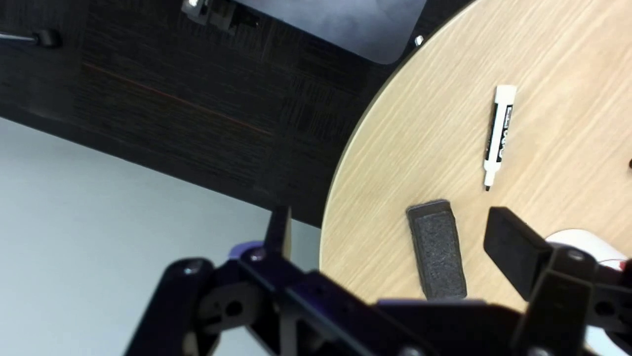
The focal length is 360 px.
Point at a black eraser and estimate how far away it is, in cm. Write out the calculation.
Position in the image: (437, 247)
Endpoints: (415, 256), (459, 247)
Apparent span = sqrt((459 - 415)**2 + (256 - 247)**2) = 45 px
Physical span ~ 5.1 cm
Depth = focal length * physical span / apparent span = 360 * 5.1 / 45 = 40.8 cm
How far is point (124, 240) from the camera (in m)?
0.774
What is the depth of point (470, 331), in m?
0.086
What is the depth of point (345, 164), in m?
0.424
